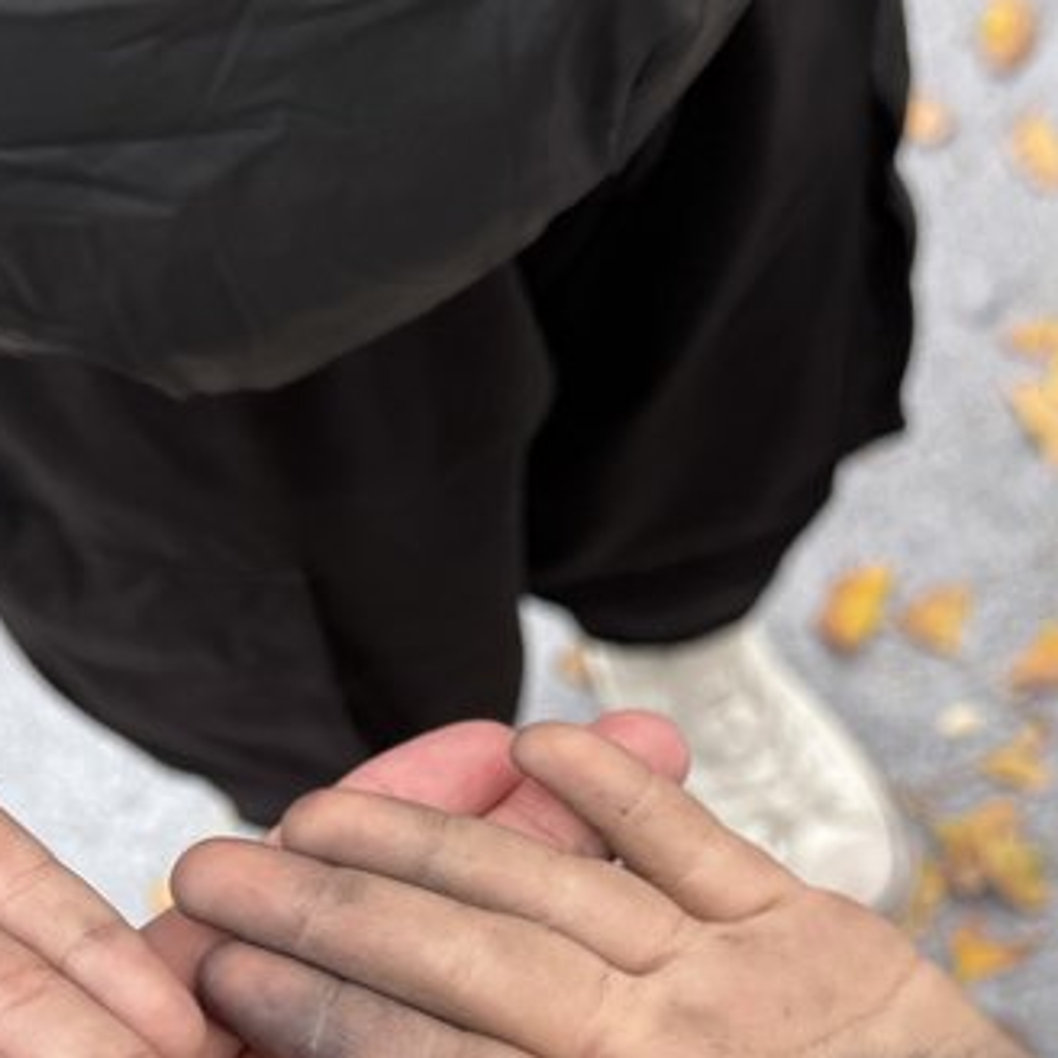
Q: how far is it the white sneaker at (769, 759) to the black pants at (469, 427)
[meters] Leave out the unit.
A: 0.496
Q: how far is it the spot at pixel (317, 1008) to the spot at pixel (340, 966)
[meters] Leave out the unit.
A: 0.014
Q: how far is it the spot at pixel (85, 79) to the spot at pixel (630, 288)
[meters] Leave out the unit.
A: 0.316
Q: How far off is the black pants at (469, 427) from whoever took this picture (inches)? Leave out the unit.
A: 39.5
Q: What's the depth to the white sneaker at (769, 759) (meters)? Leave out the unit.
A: 1.473
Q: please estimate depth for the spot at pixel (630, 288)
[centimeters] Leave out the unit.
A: 104.4
